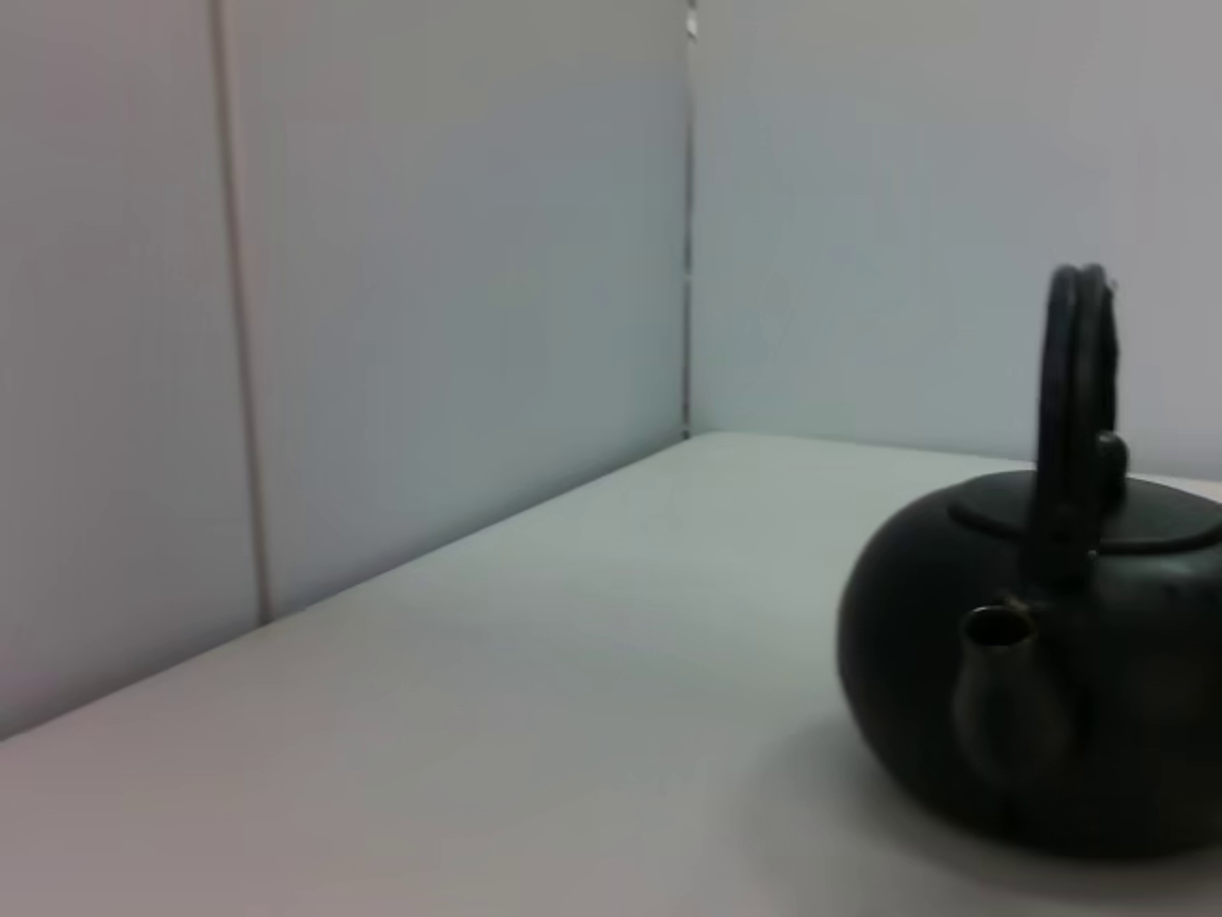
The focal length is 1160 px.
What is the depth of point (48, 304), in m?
0.404
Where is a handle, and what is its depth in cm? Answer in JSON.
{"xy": [1083, 457], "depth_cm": 29.2}
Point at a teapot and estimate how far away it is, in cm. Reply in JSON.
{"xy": [1028, 640], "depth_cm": 24.7}
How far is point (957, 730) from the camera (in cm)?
28.7
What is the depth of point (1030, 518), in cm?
29.8
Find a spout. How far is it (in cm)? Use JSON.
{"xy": [1012, 715], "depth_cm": 27.0}
